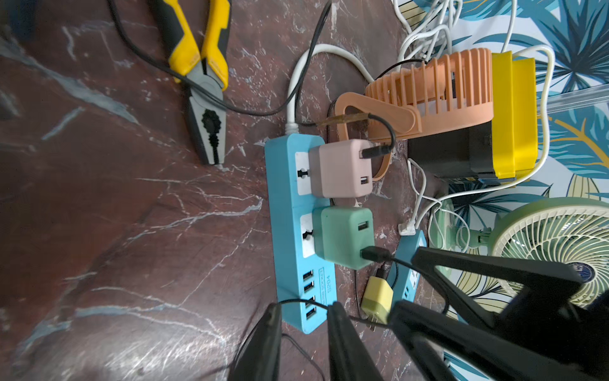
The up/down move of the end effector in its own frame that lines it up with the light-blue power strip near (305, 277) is 0.06 meters down.
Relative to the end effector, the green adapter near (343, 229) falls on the right.
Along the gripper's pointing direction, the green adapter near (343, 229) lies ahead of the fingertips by 0.07 meters.
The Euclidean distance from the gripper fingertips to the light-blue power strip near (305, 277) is 0.09 meters.
